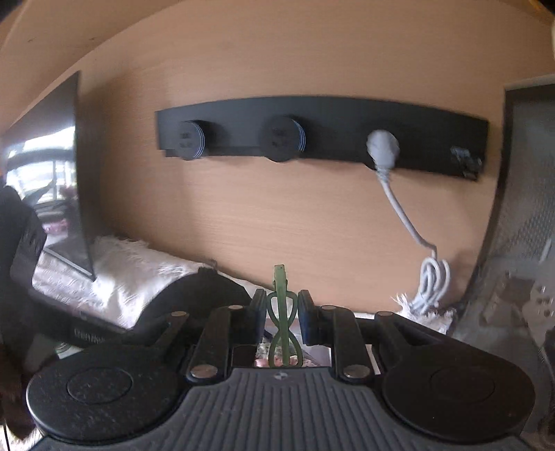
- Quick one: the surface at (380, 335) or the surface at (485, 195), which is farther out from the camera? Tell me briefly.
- Looks like the surface at (485, 195).
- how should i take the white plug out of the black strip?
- grip the plug body itself and pull it straight out, rather than tugging on the cord.
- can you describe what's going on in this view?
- a black gripper fills the lower part of the view, with a thin green pointed shape showing between its fingers. behind it is a patterned white cloth against a tan wall, where a long black strip has a white plug and cord attached. there's a dark-framed screen on the left and a grey speckled panel on the right.
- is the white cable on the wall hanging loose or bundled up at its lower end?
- bundled up
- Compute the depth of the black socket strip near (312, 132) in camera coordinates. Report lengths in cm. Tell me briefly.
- 28.3 cm.
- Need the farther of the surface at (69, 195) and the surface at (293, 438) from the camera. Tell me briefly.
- The surface at (69, 195), by depth.
